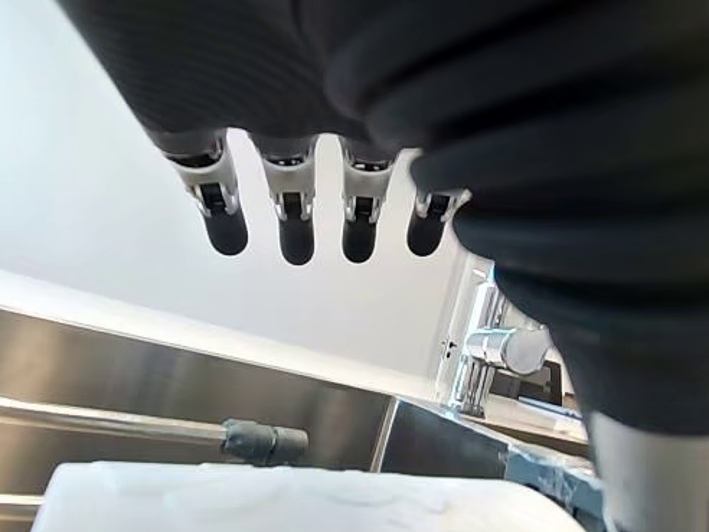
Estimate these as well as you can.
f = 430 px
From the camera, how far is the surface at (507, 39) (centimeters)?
5.3 cm, roughly.
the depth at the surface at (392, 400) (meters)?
Looks like 0.439 m.
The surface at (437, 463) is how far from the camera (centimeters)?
Roughly 36.8 cm.
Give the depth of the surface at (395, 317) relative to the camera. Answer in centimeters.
Estimated at 53.4 cm.
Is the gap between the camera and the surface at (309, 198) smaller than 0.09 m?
no
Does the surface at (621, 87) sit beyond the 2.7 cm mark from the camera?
yes
